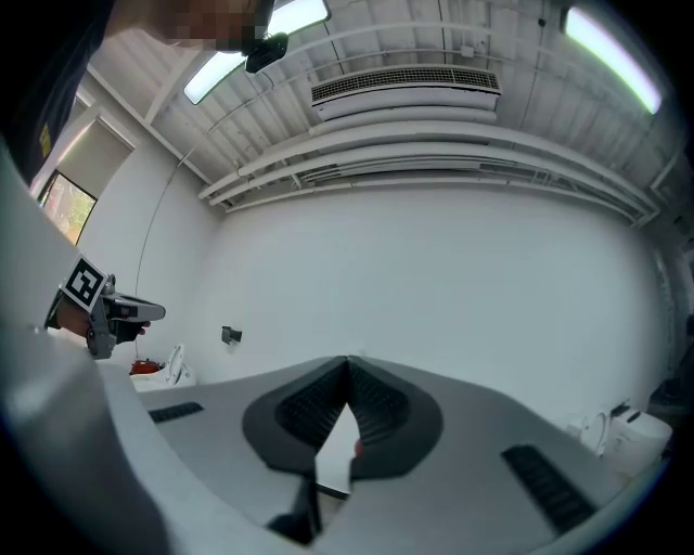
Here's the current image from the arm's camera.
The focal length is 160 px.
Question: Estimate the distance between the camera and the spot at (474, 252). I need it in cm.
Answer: 88.8

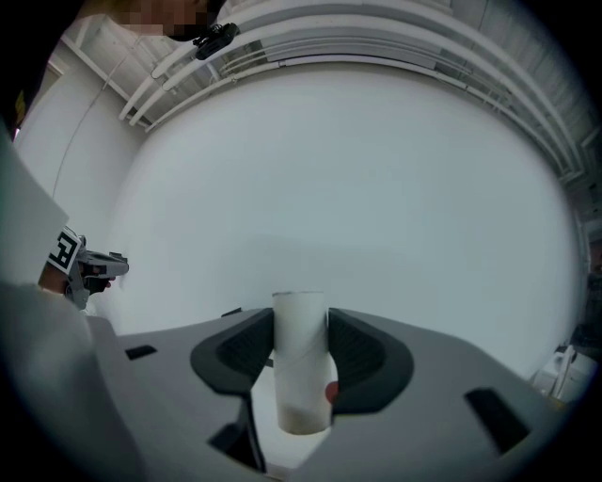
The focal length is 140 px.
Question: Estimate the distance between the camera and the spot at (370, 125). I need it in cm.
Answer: 41.1

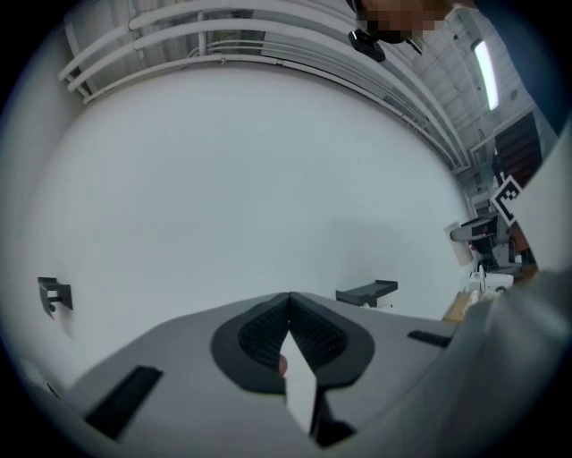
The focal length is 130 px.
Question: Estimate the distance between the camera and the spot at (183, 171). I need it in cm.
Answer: 31.8

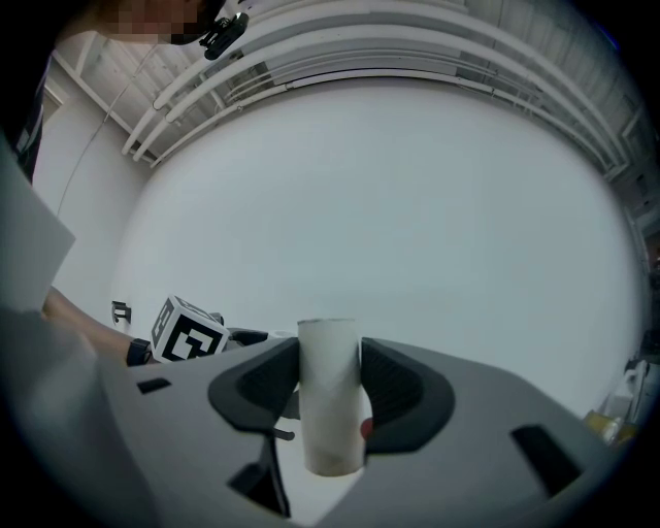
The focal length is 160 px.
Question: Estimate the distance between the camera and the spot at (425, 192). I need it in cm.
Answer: 33.7

